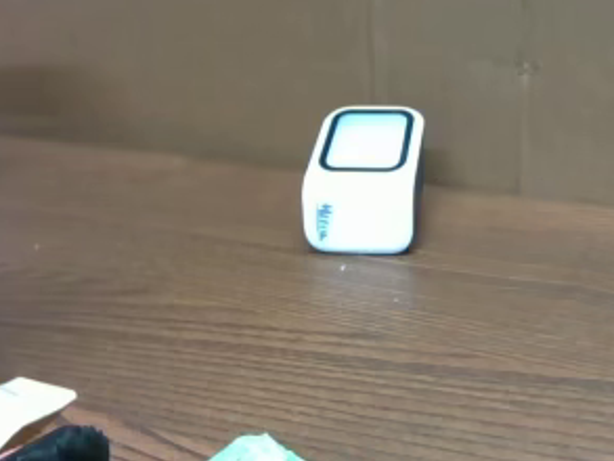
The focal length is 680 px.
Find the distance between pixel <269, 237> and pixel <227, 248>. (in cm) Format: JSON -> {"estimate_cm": 3.6}
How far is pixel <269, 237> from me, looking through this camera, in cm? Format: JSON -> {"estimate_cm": 60.1}
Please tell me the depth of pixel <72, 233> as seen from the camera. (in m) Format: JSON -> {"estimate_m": 0.653}
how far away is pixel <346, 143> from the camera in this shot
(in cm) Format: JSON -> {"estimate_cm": 57.2}
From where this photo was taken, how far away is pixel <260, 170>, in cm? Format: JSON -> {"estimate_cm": 75.9}
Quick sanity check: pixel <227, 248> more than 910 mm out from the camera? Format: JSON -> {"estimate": false}
